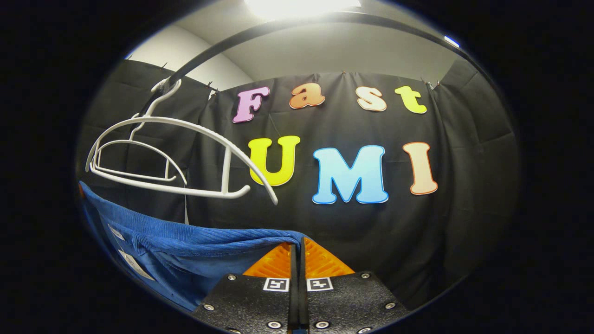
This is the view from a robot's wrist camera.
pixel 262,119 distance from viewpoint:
35 in
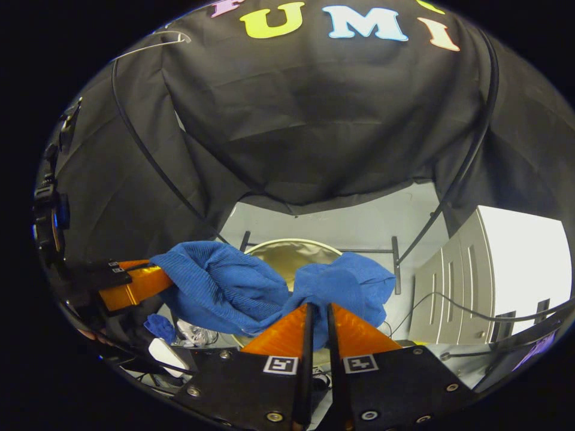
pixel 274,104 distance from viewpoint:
28 in
